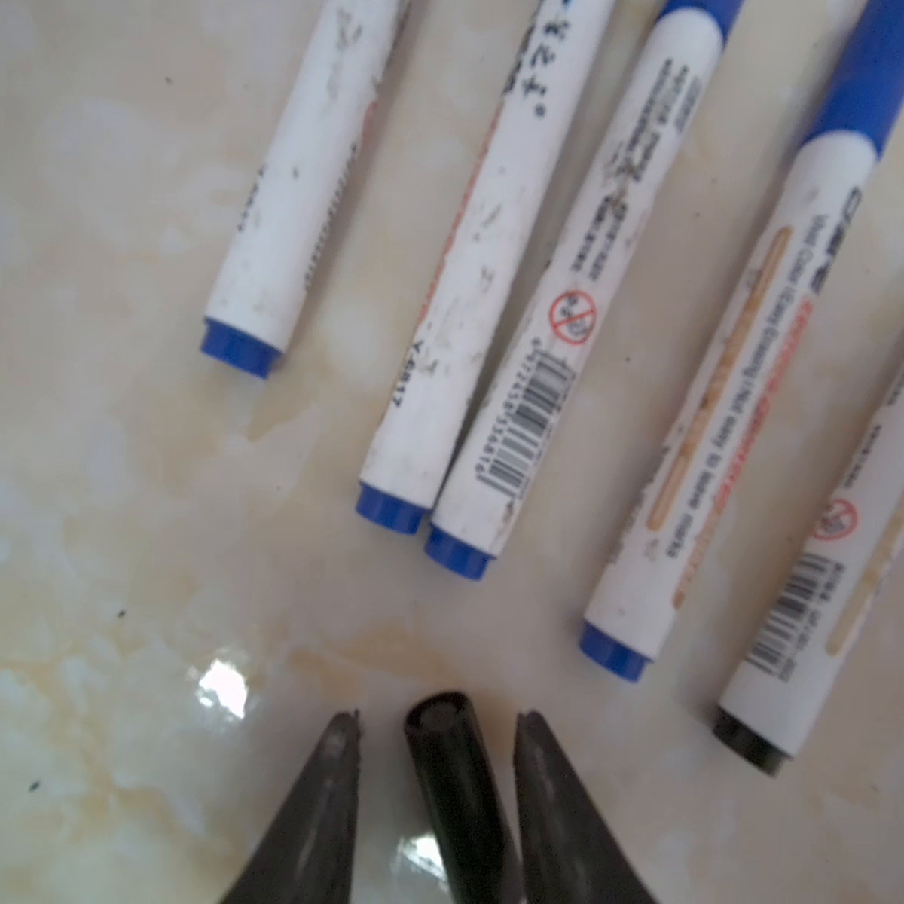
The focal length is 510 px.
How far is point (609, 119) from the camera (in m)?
0.102
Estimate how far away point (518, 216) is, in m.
0.088
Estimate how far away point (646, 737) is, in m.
0.105
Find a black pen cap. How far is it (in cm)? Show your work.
Location: (443, 729)
Edge pixels: (428, 813), (497, 792)
Size in the image = √((497 - 428)² + (813 - 792)²) = 72 px
True size ≈ 1.3 cm
Distance = focal length × true size / size in the image = 510 × 1.3 / 72 = 9.2 cm
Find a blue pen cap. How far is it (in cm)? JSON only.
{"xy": [890, 39], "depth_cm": 9.6}
